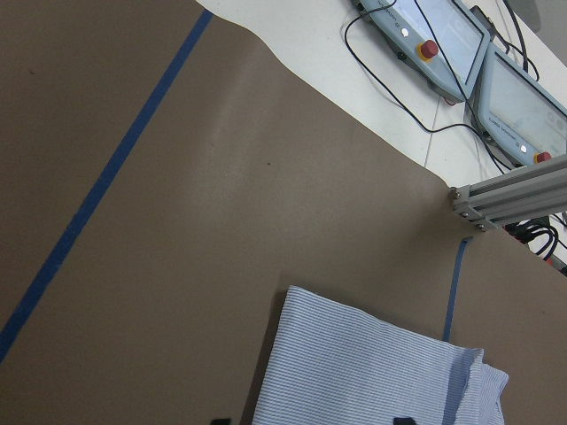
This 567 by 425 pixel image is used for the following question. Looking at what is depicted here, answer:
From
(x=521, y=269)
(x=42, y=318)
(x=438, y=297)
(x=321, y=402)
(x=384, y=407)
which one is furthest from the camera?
(x=521, y=269)

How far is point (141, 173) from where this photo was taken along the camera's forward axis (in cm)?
34.1

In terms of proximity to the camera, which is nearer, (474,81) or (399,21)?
(399,21)

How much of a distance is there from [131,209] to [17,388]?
14.3 centimetres

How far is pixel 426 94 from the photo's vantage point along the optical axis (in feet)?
2.430

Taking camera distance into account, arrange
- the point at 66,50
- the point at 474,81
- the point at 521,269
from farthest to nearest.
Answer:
the point at 474,81
the point at 521,269
the point at 66,50

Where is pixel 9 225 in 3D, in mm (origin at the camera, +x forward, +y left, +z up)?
(286, 191, -7)

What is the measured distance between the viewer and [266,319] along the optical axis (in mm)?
368

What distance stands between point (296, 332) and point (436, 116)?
20.82 inches

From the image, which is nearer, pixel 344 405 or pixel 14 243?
pixel 14 243

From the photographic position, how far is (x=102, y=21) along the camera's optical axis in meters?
0.355

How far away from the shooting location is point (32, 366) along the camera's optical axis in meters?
0.274

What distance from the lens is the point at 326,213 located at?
1.411 feet

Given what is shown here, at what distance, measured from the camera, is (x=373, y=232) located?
18.02 inches

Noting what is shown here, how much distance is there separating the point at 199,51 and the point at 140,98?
83mm

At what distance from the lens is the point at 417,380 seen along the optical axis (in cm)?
43.8

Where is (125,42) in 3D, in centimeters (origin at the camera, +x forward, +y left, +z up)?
(36.1, 13.9, 15.1)

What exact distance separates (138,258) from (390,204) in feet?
0.947

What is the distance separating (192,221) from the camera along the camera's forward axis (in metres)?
0.354

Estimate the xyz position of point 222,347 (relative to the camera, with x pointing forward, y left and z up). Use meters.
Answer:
(0.342, 0.051, -0.110)

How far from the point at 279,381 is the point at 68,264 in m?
0.197

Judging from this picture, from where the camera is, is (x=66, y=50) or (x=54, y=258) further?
(x=66, y=50)

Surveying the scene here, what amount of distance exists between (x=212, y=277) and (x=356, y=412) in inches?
7.52
